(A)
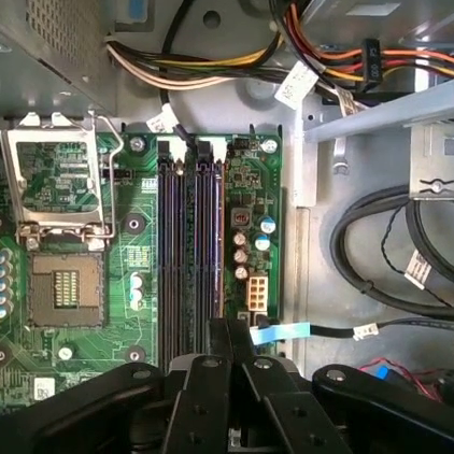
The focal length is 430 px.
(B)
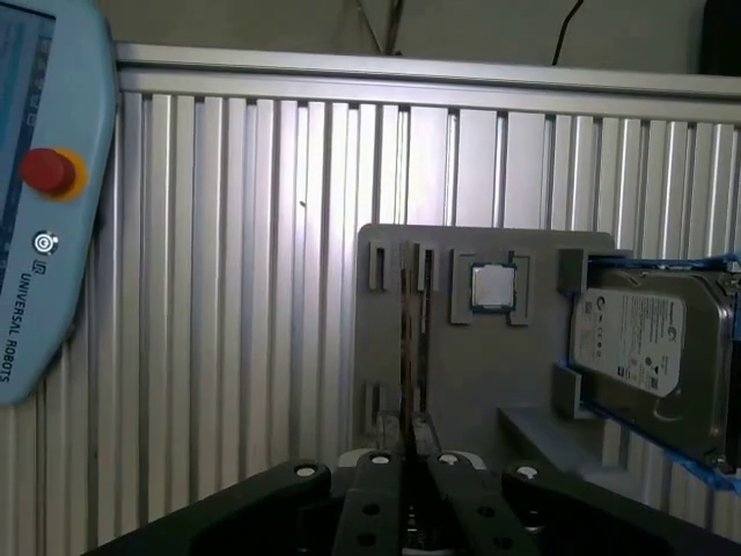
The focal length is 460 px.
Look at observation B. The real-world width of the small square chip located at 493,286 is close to 0.033 m.
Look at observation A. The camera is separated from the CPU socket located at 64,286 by 0.236 m.
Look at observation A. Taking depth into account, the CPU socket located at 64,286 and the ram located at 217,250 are 0.090 m apart.
